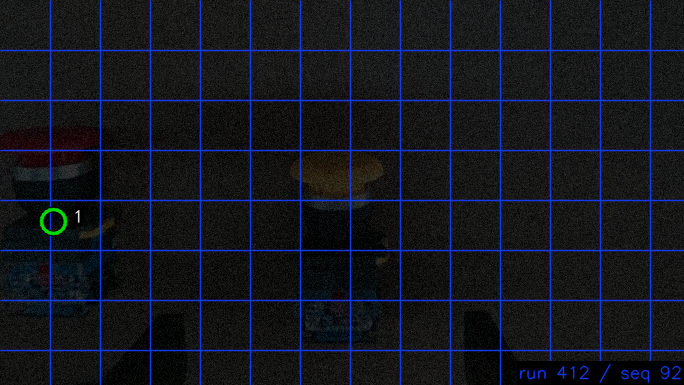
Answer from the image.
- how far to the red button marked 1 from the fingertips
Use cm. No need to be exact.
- Around 13 cm to the red button marked 1.
